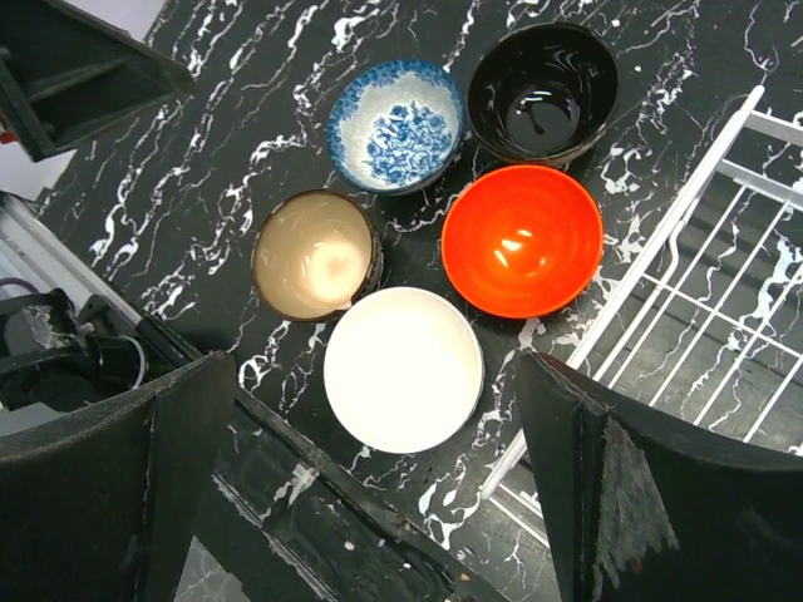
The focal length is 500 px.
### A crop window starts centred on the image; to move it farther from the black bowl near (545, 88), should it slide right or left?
Left.

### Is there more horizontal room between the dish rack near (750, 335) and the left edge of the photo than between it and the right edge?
Yes.

